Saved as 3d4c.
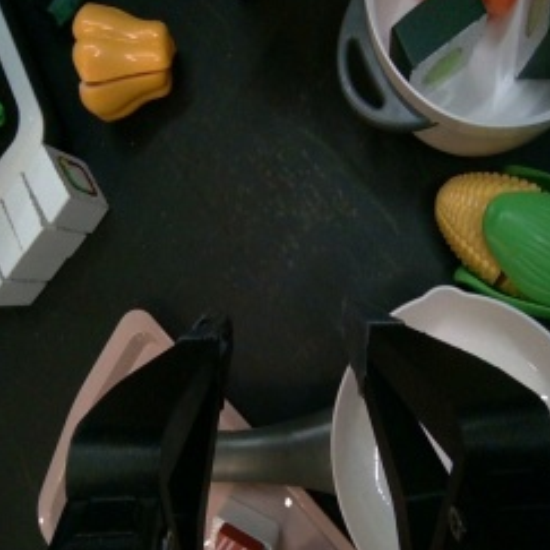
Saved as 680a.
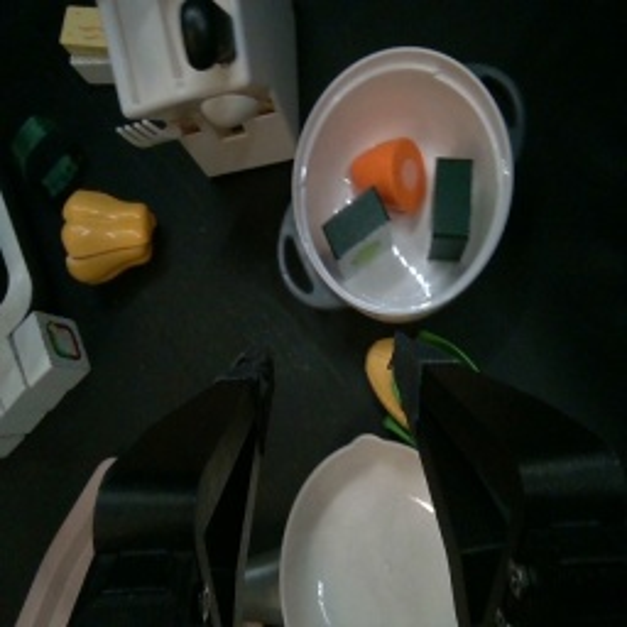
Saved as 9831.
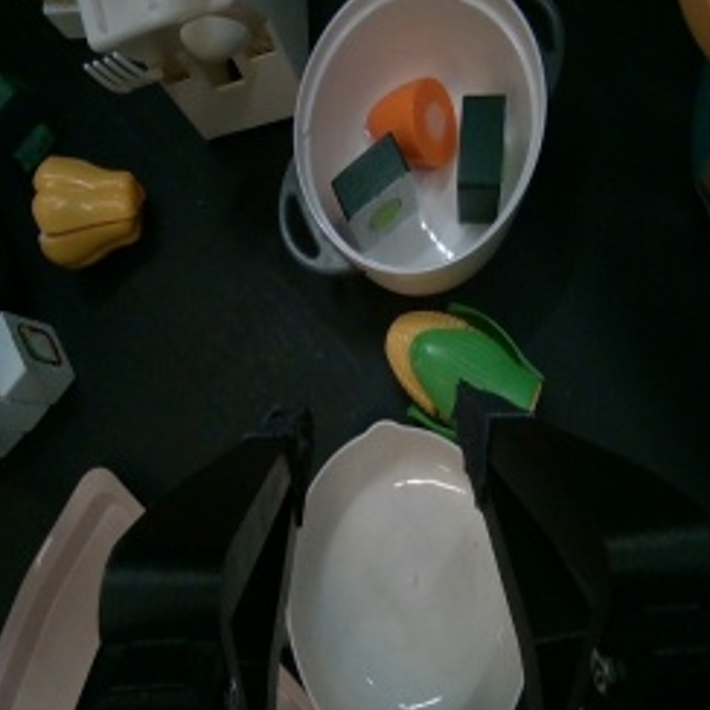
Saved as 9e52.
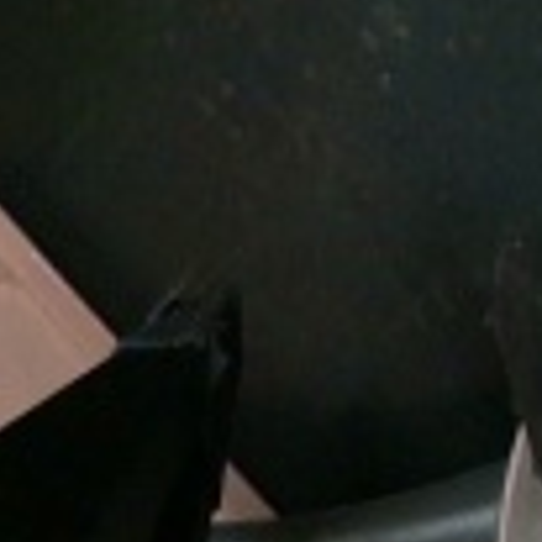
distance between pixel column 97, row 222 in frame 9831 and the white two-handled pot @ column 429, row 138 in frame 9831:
20.8 centimetres.
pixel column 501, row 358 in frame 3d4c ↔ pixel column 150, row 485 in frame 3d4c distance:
17.5 centimetres.
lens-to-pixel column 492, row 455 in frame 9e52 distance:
18.4 centimetres.
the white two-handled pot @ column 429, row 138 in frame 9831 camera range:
24.3 centimetres.
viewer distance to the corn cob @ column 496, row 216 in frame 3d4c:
15.4 centimetres.
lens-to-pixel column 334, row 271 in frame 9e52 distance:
19.5 centimetres.
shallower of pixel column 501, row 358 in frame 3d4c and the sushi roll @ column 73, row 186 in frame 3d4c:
Pixel column 501, row 358 in frame 3d4c.
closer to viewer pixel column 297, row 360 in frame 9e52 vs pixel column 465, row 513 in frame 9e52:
Pixel column 465, row 513 in frame 9e52.
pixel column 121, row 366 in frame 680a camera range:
30.0 centimetres.
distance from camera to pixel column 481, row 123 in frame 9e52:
18.3 centimetres.
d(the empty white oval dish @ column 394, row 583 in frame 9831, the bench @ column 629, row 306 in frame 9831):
16.0 centimetres.
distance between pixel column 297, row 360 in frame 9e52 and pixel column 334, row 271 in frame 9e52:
1.8 centimetres.
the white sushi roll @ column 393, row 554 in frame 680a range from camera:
23.2 centimetres.
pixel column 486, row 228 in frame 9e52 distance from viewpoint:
18.3 centimetres.
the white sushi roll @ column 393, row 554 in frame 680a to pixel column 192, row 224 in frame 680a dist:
22.9 centimetres.
